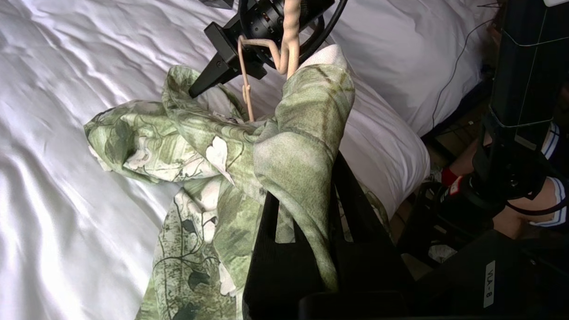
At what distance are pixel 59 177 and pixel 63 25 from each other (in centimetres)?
27.2

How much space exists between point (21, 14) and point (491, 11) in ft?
5.04

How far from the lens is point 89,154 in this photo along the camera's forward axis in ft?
1.20

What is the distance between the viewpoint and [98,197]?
0.34 m

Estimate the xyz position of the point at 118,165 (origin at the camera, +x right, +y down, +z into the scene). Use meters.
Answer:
(-0.190, 0.006, 0.336)

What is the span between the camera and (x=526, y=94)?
15.02 inches

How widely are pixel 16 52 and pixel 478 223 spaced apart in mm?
755

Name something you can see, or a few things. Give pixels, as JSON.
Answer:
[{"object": "shirt", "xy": [303, 133]}]

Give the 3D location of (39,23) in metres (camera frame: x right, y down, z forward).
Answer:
(-0.364, -0.202, 0.440)

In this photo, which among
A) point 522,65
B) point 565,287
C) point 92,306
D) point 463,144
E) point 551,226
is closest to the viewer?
point 565,287

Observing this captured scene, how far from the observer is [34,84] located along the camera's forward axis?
38.5cm

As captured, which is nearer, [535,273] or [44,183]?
[535,273]

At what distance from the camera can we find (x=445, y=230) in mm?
543

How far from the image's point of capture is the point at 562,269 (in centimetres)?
21.1

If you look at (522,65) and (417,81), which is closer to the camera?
(522,65)

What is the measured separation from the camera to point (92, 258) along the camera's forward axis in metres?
0.30

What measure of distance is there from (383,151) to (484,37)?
0.92 meters

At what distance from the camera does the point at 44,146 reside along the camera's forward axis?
352mm
